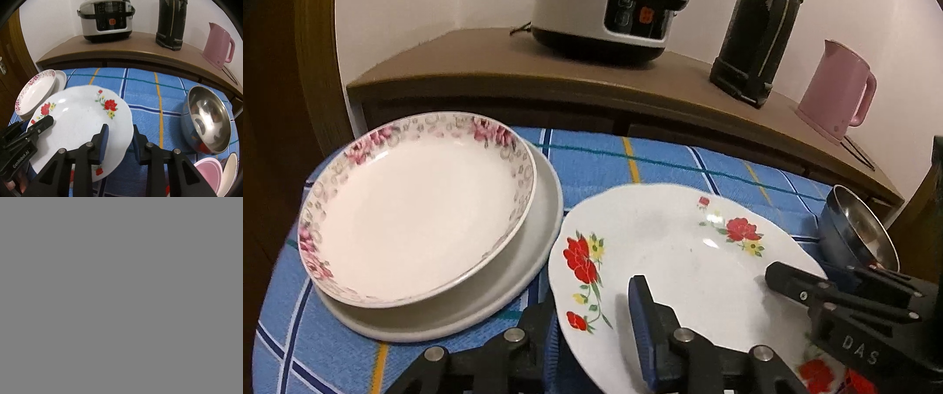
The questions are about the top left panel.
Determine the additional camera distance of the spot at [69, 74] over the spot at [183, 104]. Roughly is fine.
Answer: 0.13m
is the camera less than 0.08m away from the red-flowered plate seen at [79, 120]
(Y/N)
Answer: N
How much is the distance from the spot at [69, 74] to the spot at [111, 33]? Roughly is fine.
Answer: 0.20m
